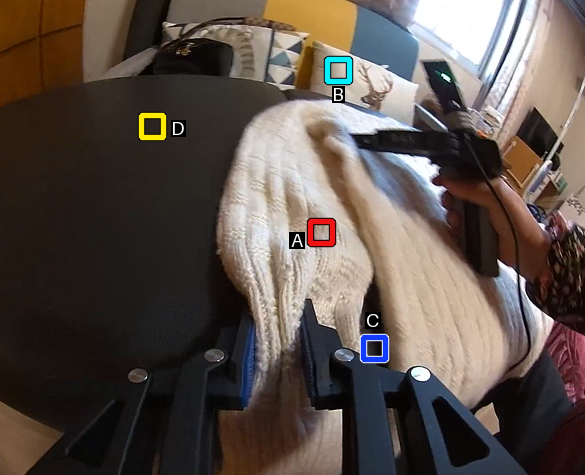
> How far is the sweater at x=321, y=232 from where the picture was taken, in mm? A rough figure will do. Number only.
156
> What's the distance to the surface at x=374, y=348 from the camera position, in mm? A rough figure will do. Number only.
129
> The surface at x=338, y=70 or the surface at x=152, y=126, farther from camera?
surface at x=338, y=70
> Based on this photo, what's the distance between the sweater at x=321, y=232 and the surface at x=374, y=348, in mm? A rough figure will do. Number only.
78
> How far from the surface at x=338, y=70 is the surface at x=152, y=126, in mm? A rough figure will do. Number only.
824
